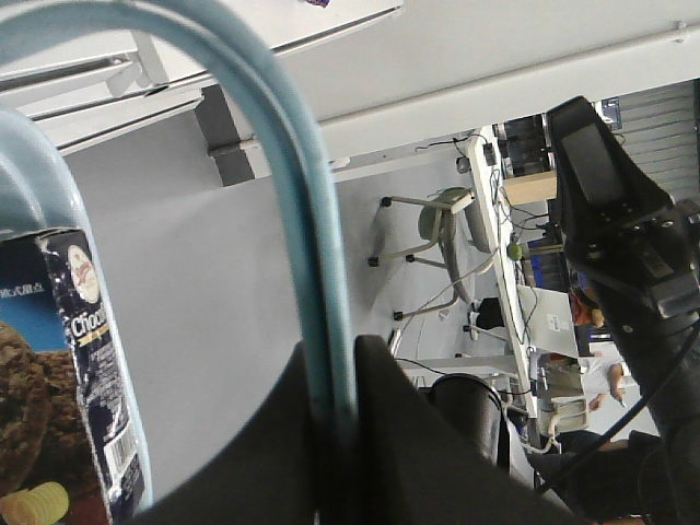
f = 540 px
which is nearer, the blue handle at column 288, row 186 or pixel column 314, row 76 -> blue handle at column 288, row 186
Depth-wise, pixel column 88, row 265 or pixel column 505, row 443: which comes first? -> pixel column 88, row 265
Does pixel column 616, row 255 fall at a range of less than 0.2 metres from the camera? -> no
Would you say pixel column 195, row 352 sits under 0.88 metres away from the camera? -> no
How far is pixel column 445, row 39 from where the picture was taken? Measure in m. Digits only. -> 1.329
